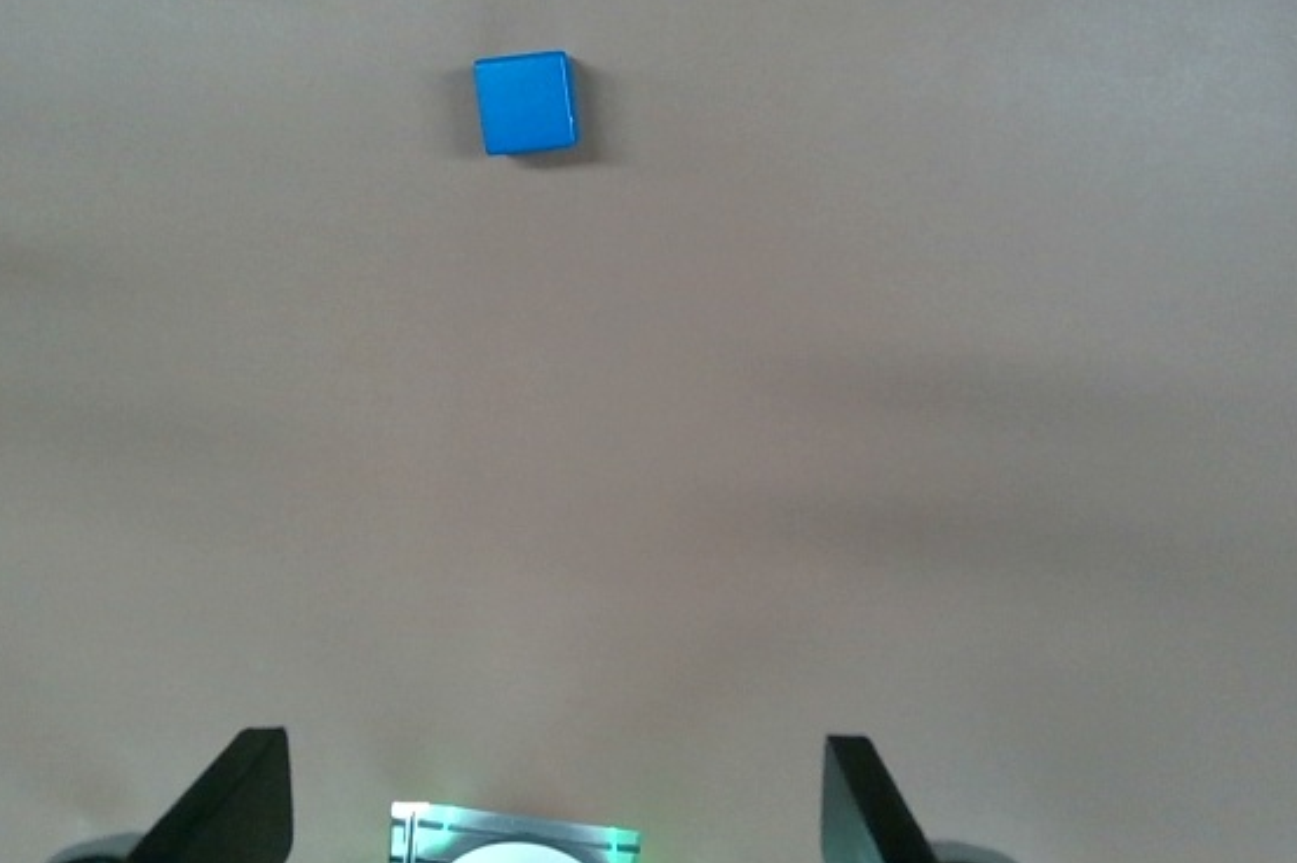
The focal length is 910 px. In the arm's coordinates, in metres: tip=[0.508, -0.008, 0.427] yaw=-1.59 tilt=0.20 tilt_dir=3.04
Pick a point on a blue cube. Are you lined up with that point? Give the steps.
Blue cube: at (524, 92)
Going straight down, the gripper lands at: (613, 307)
Gap right in the image ≈ -0.045 m
Gap up in the image ≈ 0.127 m
Image right, in the arm's axes = (cos(yaw), sin(yaw)) = (cos(-1.59), sin(-1.59)) = (-0.019, -1.000)
Image up, in the arm's axes = (-sin(yaw), cos(yaw)) = (1.000, -0.019)
Move = gap right * image right + gap up * image up = -0.045 * (-0.019, -1.000) + 0.127 * (1.000, -0.019) = (0.128, 0.043) m
Goal = tip + move = (0.508, -0.008) + (0.128, 0.043) = (0.636, 0.035) m
Length of the move = sqrt(0.128^2 + 0.043^2) = 0.135 m
Lined up (within 0.02 m)? 0.135 >= 0.02, so no
